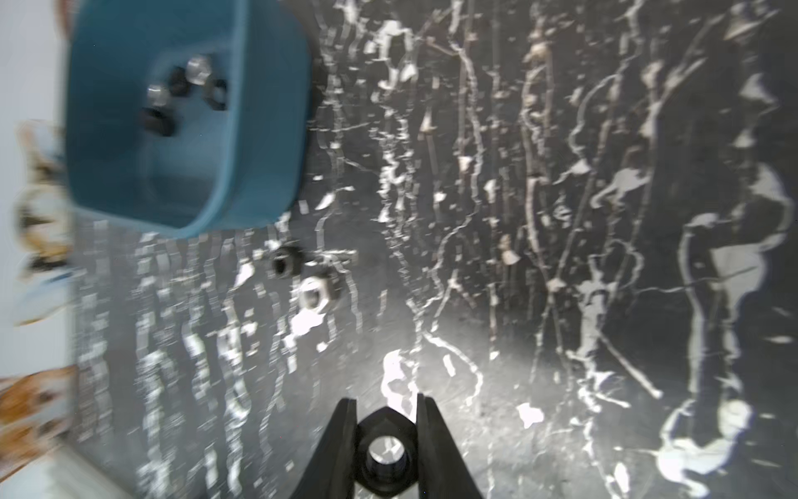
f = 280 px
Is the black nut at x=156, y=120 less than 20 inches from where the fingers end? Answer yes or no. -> yes
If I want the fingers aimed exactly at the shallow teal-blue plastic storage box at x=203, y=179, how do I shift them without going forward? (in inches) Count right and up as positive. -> [-6.8, 1.2]
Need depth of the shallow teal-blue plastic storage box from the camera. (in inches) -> 10.2
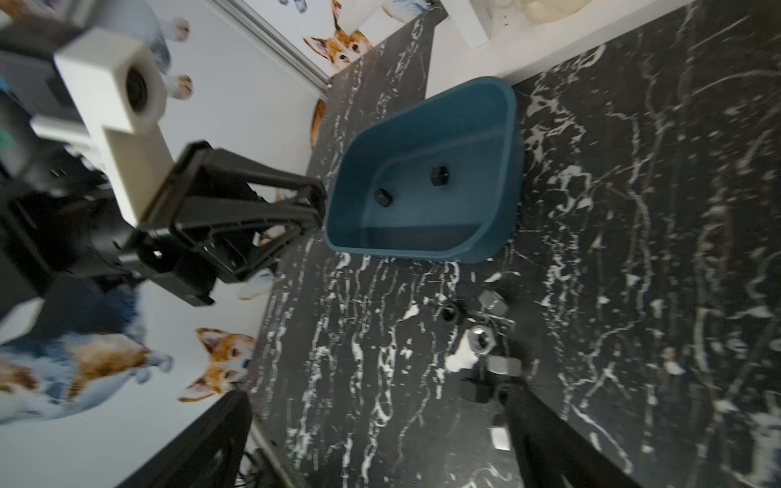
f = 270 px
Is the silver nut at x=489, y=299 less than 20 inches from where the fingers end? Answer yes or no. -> yes
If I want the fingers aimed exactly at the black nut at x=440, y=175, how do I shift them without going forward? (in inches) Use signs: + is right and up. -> [2.7, 0.6]
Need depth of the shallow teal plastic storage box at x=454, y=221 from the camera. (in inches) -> 12.1
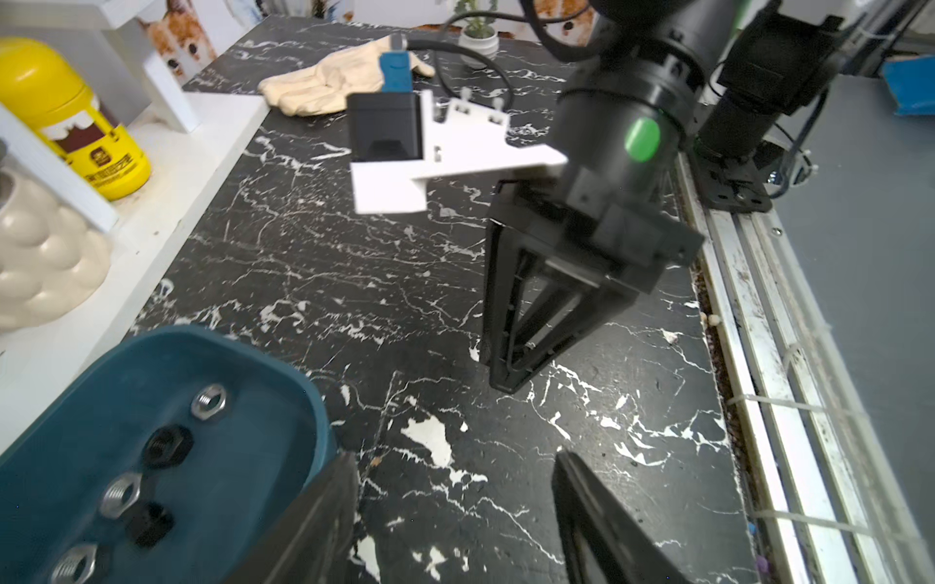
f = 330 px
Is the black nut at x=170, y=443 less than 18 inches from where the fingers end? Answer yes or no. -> yes
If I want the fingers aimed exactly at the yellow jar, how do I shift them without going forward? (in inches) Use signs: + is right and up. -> [-13.4, 2.5]
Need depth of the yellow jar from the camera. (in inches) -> 11.9
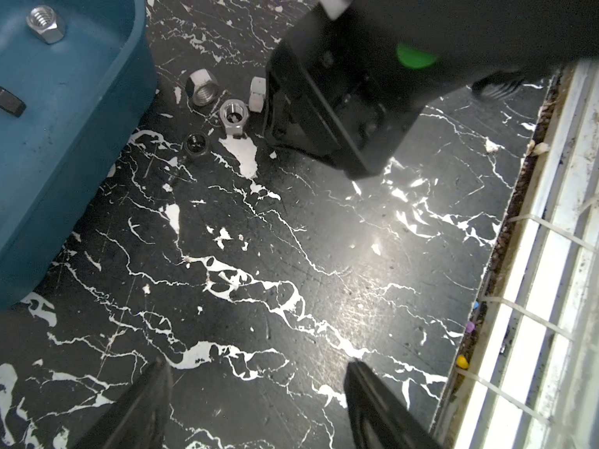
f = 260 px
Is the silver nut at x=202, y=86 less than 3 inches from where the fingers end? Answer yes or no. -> no
